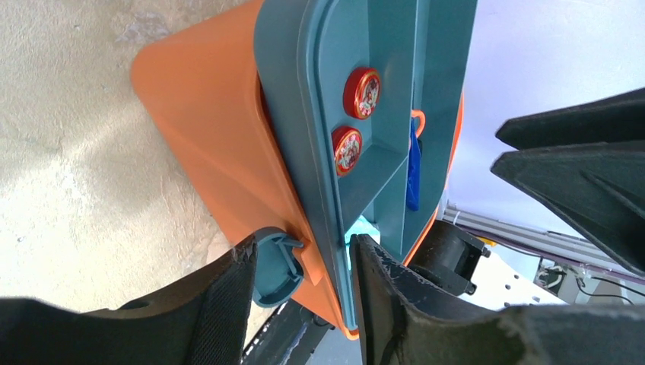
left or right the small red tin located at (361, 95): right
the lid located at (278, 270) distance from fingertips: 3.9 centimetres
